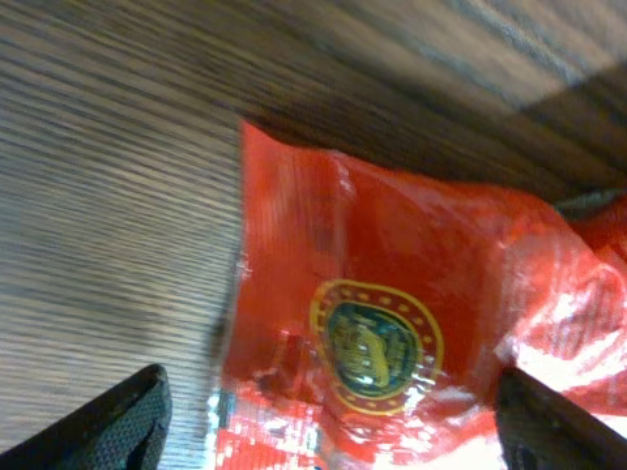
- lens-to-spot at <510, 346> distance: 3.3 in
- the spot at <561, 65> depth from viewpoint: 3.8 in
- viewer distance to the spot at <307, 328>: 3.5 in
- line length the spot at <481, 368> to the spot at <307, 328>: 1.4 in
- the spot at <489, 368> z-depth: 3.3 in
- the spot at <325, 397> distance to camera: 3.5 in
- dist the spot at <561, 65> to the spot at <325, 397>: 3.7 in
